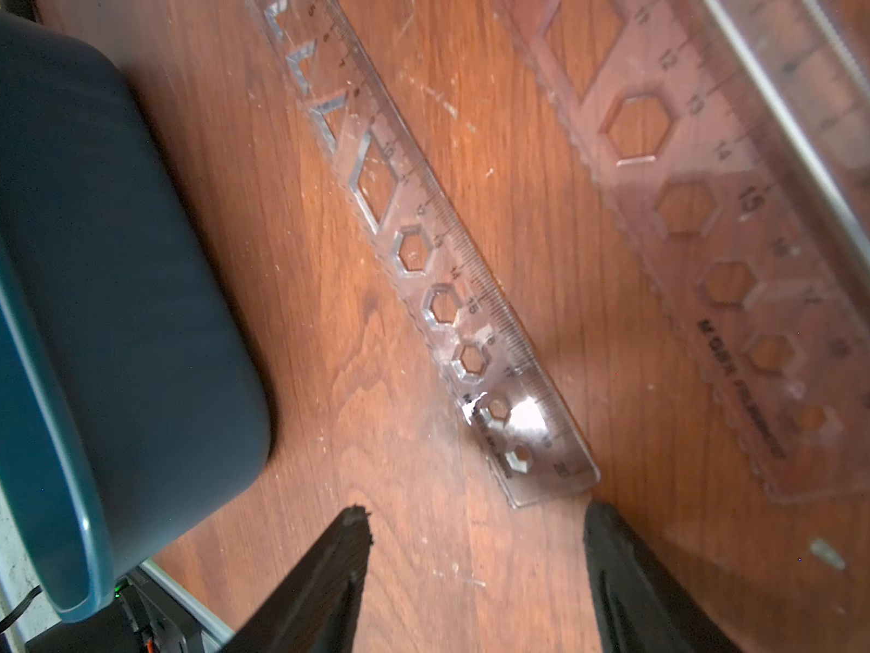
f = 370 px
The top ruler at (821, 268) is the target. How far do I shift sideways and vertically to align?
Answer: right: 2.3 in, up: 2.6 in
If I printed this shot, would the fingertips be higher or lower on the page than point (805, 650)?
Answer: higher
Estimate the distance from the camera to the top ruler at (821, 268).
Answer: 2.5 in
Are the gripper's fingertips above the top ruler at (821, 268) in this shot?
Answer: no
